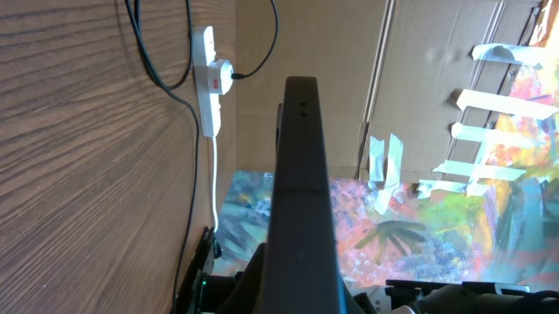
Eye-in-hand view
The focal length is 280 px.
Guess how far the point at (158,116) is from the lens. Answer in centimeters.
It's roughly 36.3 cm from the lens.
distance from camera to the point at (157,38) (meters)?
It's roughly 0.344 m from the lens.
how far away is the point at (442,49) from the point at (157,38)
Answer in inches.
My estimate is 33.1 in.
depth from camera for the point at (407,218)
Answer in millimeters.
Estimated at 1138 mm.
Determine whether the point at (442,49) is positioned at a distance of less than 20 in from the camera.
No
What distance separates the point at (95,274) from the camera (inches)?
Somewhere near 10.0 in.
